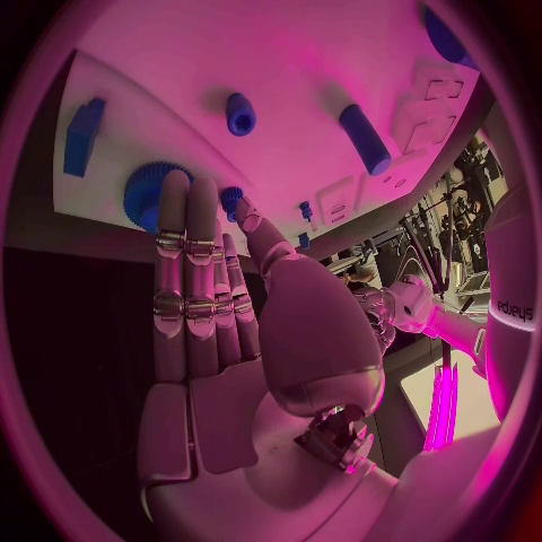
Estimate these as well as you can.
Query: Would you say pixel (325, 131) is behind pixel (309, 208), depth-wise, from the camera's view?
Result: no
Query: What's the range from the camera to pixel (277, 138)?
Result: 82 millimeters, roughly.
Query: Please tell me whether pixel (322, 224) or pixel (263, 129) is farther from the camera.
Result: Pixel (322, 224) sits farther back.
Query: What's the range from the camera to pixel (131, 218)?
Result: About 90 millimeters.
Query: From this vantage point, how far off is pixel (306, 102)?
Result: Approximately 62 millimeters.
Query: Measure how far pixel (309, 208) and pixel (322, 224) are from each other.
Result: Just about 101 millimeters.
